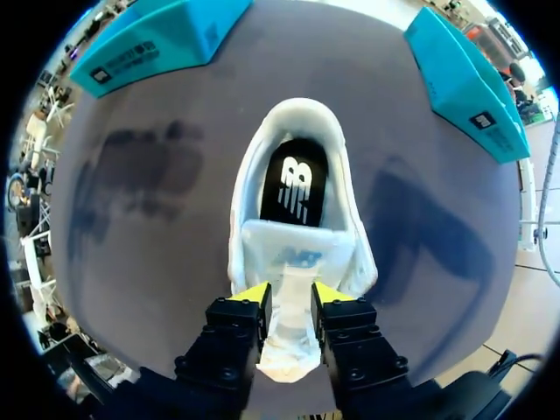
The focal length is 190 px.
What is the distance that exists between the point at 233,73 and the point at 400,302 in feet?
1.404

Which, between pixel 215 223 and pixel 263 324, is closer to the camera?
pixel 263 324

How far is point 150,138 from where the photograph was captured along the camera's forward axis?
0.646ft

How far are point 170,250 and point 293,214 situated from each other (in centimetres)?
17.1

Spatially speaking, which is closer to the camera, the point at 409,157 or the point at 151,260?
the point at 151,260

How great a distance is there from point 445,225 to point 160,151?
456 millimetres

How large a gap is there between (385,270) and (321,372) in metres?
0.193

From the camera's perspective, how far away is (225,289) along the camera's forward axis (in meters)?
0.204

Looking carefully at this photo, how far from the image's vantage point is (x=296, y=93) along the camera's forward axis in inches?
8.41

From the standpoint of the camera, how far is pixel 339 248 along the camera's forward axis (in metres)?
0.118

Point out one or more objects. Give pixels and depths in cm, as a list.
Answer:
- tongue (293, 255): 12.0 cm
- dark insole (297, 184): 16.5 cm

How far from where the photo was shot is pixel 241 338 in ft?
0.216

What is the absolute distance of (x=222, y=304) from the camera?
8.5 centimetres

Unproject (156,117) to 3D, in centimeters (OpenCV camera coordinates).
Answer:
(-21.1, -15.1, 19.7)

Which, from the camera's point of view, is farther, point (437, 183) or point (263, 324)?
point (437, 183)

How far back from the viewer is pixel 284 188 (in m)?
0.165

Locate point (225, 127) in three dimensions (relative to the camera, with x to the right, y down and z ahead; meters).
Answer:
(-0.086, -0.113, 0.206)

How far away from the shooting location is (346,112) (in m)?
0.218
